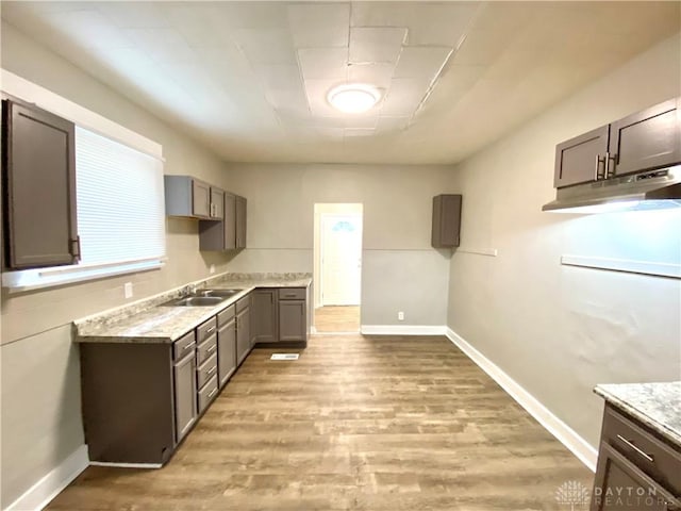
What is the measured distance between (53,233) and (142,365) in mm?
1012

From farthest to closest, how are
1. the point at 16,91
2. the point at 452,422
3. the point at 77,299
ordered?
the point at 452,422 > the point at 77,299 > the point at 16,91

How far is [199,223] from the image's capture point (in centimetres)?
375

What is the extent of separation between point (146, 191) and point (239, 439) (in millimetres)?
2262

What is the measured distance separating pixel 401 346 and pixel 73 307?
147 inches

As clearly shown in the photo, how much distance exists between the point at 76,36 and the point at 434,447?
351cm

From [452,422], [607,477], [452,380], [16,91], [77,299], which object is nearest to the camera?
[607,477]

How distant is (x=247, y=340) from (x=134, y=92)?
2816mm

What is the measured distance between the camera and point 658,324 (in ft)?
5.51

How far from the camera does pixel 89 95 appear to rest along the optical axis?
2.06 metres

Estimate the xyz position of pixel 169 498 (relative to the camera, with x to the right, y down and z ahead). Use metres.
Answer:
(-1.04, 1.48, 1.81)

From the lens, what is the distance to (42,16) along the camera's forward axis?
1.50m

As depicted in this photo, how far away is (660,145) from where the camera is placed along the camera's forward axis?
1.34m

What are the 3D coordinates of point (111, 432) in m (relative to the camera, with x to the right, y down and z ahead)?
(-1.59, 1.22, 2.05)

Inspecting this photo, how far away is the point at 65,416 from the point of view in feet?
6.25

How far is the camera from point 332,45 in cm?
171

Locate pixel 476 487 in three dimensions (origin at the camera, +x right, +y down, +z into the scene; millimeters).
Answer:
(875, 1492, 1912)

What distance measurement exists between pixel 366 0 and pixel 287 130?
1.90m

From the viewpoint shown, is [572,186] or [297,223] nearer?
[572,186]

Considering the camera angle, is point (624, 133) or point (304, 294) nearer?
point (624, 133)

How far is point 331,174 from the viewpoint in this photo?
186 inches

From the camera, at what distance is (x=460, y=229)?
4.48 m

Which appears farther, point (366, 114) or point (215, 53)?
point (366, 114)
